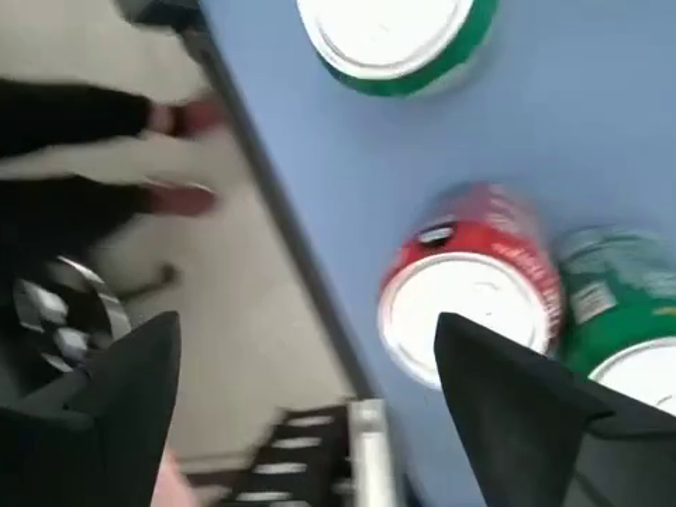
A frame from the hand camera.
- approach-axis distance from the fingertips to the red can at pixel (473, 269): 3.7 cm
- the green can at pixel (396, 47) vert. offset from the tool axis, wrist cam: 6.6 cm up
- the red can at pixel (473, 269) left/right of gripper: Right
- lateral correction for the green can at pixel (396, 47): Right
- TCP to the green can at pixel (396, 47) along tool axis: 4.5 cm
